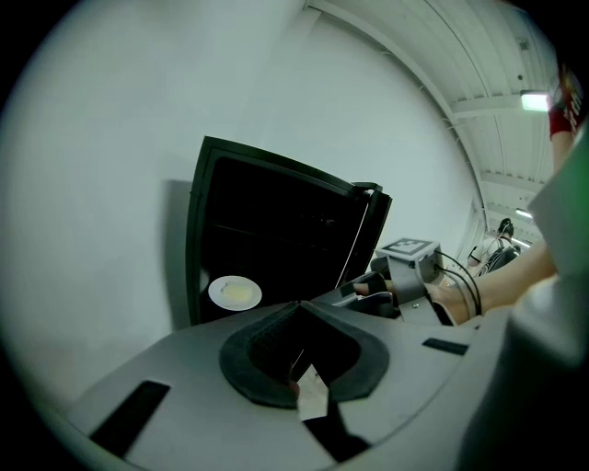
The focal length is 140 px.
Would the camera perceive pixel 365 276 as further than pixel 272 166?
No

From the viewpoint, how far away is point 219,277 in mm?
388

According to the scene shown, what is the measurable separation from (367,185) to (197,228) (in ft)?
1.187

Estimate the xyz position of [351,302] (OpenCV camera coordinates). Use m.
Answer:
(0.058, 0.075, 0.136)

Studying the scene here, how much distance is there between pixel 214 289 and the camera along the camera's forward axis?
33.2 centimetres

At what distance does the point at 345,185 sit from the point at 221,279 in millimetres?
425

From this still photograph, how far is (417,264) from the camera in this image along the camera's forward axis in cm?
11.4

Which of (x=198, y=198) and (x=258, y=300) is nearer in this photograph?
(x=198, y=198)

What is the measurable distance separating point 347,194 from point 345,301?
0.762 ft

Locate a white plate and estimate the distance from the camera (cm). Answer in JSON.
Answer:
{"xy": [235, 293], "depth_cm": 35.0}

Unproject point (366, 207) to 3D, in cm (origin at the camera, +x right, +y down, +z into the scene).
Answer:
(15.3, -5.6, 28.6)

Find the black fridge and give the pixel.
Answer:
[277,222]

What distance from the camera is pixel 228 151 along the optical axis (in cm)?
21.4

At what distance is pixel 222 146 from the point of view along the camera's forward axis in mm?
208

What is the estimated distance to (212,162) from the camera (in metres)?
0.211

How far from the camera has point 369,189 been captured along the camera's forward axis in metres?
0.276

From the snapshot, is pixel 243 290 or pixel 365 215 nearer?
pixel 365 215

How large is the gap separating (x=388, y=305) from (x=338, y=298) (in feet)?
0.182

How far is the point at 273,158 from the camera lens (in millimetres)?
238
